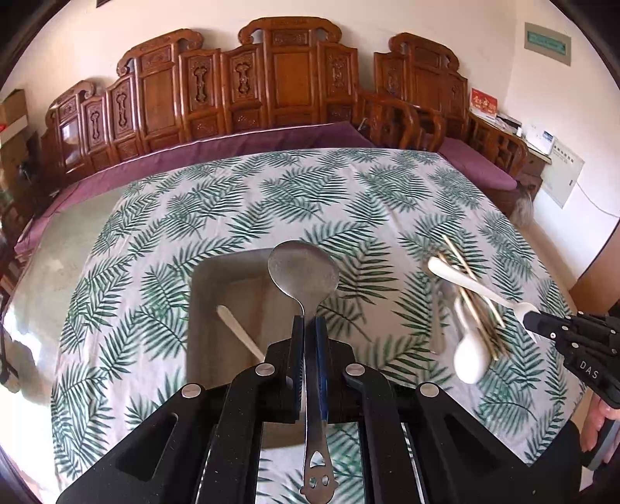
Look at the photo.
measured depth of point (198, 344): 22 centimeters.
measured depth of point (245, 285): 30 centimeters.
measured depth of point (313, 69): 91 centimeters.
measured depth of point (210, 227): 38 centimeters.
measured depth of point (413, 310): 29 centimeters.
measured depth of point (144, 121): 88 centimeters.
